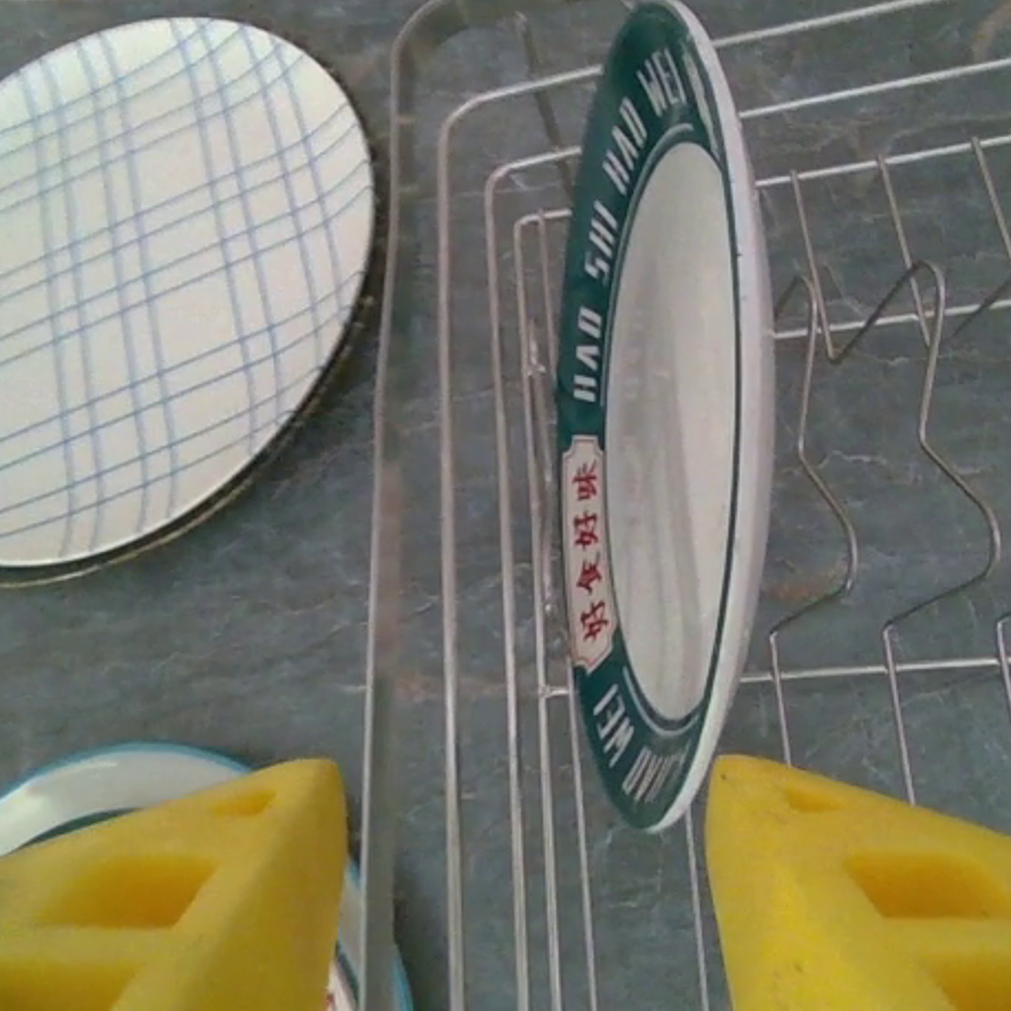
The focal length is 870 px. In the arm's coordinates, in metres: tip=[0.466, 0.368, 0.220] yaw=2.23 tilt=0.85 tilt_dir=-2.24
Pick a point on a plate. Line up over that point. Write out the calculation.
Plate: pixel (663, 398)
Where the gripper would land: (643, 801)
Offset right in the picture ≈ 0.009 m
Offset up in the picture ≈ 0.093 m
Picture right, in the arm's axes = (cos(yaw), sin(yaw)) = (cos(2.23), sin(2.23)) = (-0.612, 0.790)
Picture up, in the arm's axes = (-sin(yaw), cos(yaw)) = (-0.790, -0.612)
Move = offset right × picture right + offset up × picture up = 0.009 × (-0.612, 0.790) + 0.093 × (-0.790, -0.612) = (-0.079, -0.050) m
New position = tip + move = (0.466, 0.368) + (-0.079, -0.050) = (0.387, 0.318) m
Length of the move = √((-0.079)² + (-0.050)²) = 0.093 m
Lined up before the move (within 0.02 m)? 0.093 ≥ 0.02, so no
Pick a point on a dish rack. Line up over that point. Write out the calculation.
Dish rack: pixel (987, 636)
Where the gripper would land: (643, 801)
Offset right in the picture ≈ 0.094 m
Offset up in the picture ≈ 0.048 m
Picture right, in the arm's axes = (cos(yaw), sin(yaw)) = (cos(2.23), sin(2.23)) = (-0.612, 0.790)
Picture up, in the arm's axes = (-sin(yaw), cos(yaw)) = (-0.790, -0.612)
Move = offset right × picture right + offset up × picture up = 0.094 × (-0.612, 0.790) + 0.048 × (-0.790, -0.612) = (-0.095, 0.045) m
New position = tip + move = (0.466, 0.368) + (-0.095, 0.045) = (0.371, 0.413) m
Length of the move = √((-0.095)² + 0.045²) = 0.105 m
Lined up before the move (within 0.02 m)? 0.105 ≥ 0.02, so no
